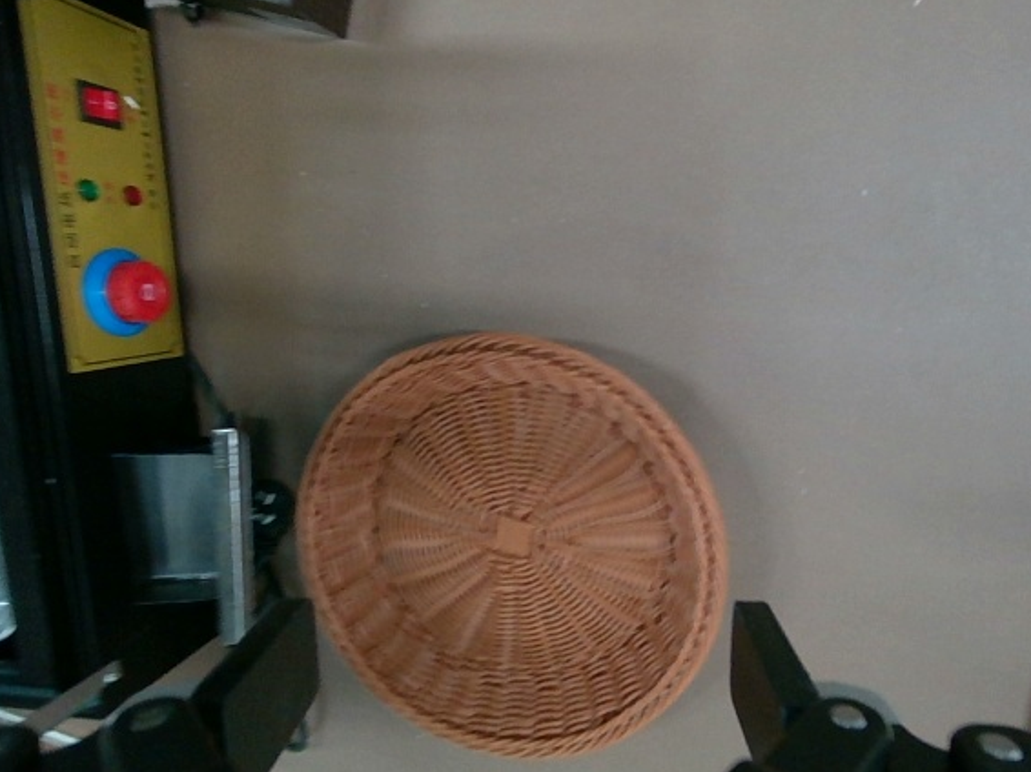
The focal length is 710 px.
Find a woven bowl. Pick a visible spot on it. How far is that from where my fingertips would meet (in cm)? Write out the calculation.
Where the fingertips would meet: at (529, 607), depth: about 16.3 cm
Woven bowl: at (510, 525), depth: about 49.4 cm
Forward = object depth - fingertip depth = 49.4 - 16.3 = 33.1 cm
Right of the fingertips: about -3.8 cm
Down from the fingertips: about 4.8 cm
Straight-line distance = sqrt(forward^2 + right^2 + down^2) = sqrt(33.1^2 + (-3.8)^2 + 4.8^2) = 33.7 cm
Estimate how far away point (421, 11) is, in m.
0.469
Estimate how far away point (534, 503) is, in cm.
48.8
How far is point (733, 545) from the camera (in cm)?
48.9
